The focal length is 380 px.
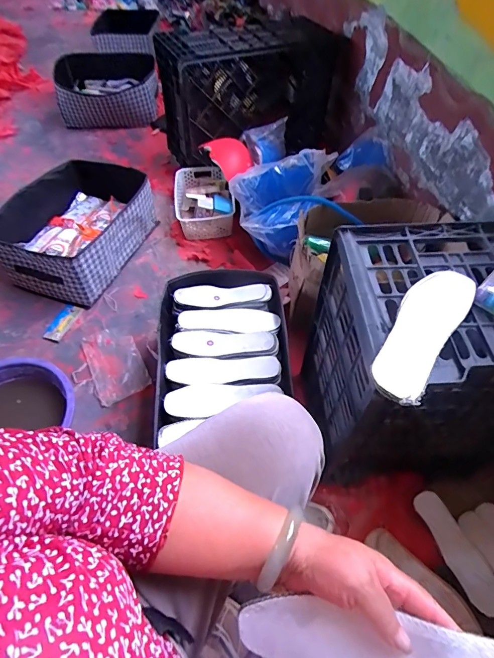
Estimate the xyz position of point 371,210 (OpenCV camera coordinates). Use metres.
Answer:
(0.325, -0.310, 0.985)

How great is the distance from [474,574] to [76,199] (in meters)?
1.470

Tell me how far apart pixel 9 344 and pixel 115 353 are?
30.2cm

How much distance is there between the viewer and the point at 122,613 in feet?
0.814

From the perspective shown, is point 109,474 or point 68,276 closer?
point 109,474

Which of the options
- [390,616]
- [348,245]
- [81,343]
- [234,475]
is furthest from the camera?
[81,343]

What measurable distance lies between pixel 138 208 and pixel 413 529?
3.526 ft

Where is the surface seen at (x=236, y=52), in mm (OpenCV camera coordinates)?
(-35, -884, 1202)

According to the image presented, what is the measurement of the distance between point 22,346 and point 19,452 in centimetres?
89.1

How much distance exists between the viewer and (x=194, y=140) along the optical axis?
1.306 meters

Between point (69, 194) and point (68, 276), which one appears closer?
point (68, 276)

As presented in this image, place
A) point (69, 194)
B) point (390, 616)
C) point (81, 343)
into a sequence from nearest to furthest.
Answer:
point (390, 616) < point (81, 343) < point (69, 194)

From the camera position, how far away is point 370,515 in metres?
0.770

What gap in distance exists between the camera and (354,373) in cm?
55.9

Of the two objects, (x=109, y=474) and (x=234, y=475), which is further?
(x=234, y=475)

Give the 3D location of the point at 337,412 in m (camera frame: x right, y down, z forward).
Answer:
(0.162, 0.151, 0.678)

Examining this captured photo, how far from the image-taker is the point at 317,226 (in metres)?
0.951

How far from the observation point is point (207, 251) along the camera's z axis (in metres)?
1.229

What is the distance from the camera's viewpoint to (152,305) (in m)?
1.099

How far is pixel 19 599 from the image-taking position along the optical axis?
8.20 inches

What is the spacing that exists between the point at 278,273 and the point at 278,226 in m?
0.170

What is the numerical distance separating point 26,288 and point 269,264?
29.74 inches

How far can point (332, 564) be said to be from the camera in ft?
0.963
